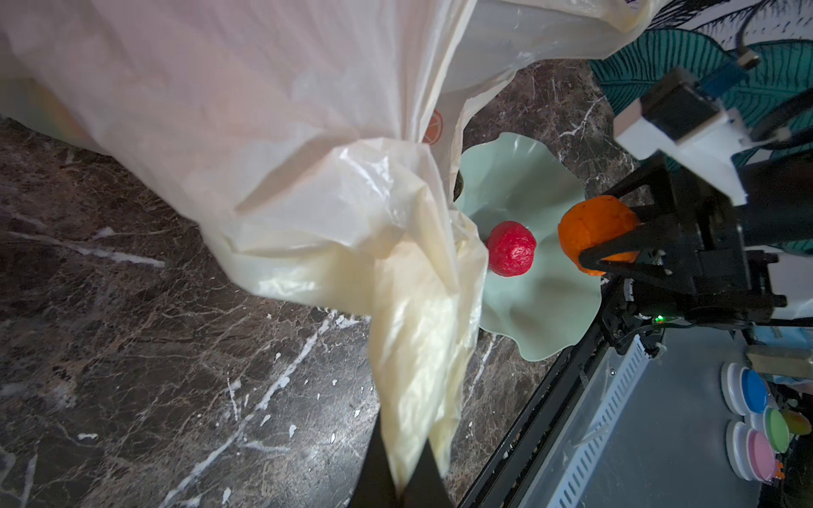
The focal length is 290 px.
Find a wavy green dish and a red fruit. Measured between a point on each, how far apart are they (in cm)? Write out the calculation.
Wavy green dish: at (540, 307), depth ≈ 33.8 cm
Red fruit: at (512, 242), depth ≈ 29.6 cm
Difference across the image ≈ 8.8 cm
Depth difference = 33.8 − 29.6 = 4.2 cm
Total distance = √(difference across the image² + depth difference²) = √(8.8² + 4.2²) = 9.8 cm
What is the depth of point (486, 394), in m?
0.314
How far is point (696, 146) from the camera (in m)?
0.180
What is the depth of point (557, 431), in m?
0.347
